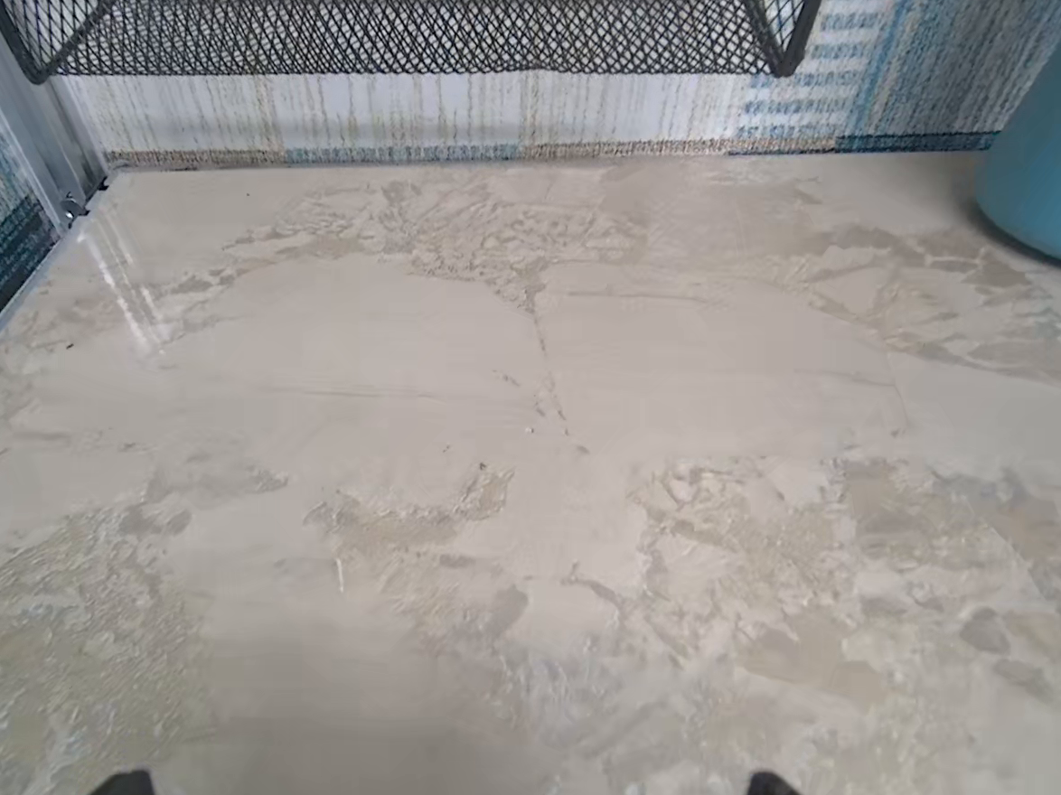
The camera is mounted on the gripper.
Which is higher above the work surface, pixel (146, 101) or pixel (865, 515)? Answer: pixel (146, 101)
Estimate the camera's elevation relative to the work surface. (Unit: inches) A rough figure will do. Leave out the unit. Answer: 7
